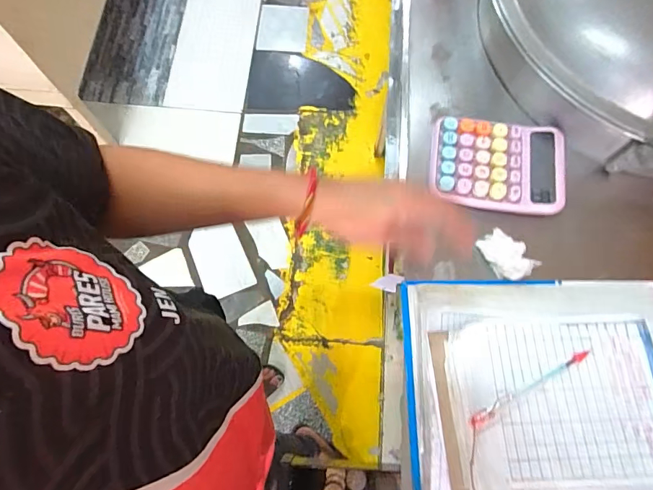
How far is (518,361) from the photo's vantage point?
39.7 cm

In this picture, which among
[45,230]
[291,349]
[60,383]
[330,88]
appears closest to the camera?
[60,383]

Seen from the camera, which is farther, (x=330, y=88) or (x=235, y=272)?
(x=330, y=88)

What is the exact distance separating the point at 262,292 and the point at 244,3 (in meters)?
1.310

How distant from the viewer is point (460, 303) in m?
0.426

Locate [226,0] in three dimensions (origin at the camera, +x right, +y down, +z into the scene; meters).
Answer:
(-0.435, -1.064, 1.854)

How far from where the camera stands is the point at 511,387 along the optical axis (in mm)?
387

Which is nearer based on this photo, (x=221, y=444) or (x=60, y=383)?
(x=60, y=383)

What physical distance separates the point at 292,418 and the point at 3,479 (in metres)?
1.183

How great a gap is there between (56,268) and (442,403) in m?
0.333

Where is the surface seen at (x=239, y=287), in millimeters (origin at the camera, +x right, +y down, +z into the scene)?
(-287, 142, 1379)

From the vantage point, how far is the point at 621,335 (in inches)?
15.98

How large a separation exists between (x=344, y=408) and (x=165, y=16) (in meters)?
1.726

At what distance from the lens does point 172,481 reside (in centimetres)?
22.4

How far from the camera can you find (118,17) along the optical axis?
1801mm

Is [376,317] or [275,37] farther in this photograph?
[275,37]

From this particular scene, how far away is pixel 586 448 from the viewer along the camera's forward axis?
0.372m

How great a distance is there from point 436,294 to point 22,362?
35.9 cm

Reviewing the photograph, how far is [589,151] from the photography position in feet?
1.679

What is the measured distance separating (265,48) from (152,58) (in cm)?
45.0

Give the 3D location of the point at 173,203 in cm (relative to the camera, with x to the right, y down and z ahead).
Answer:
(-14.1, -3.7, 38.5)

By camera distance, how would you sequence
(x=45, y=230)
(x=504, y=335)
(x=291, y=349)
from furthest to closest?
(x=291, y=349)
(x=504, y=335)
(x=45, y=230)

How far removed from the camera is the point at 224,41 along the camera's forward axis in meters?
1.923
